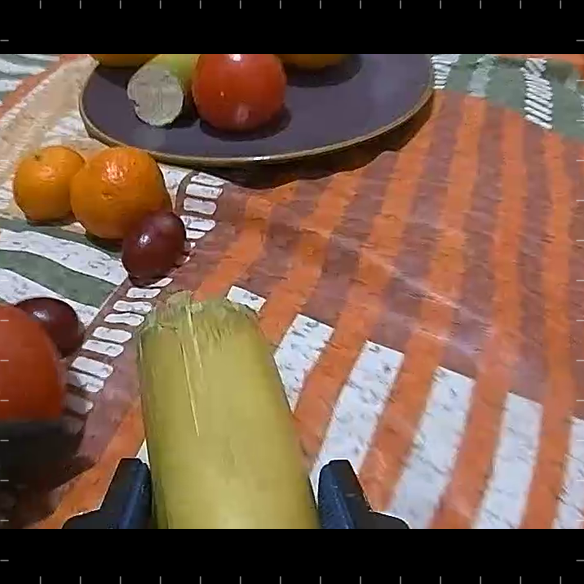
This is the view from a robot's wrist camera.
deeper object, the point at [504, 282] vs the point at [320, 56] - The point at [320, 56].
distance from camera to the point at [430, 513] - 4.7 inches.
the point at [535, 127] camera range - 9.8 inches.
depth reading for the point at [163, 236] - 6.9 inches.
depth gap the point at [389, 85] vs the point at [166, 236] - 3.1 inches.
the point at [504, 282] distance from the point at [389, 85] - 5.3 inches.
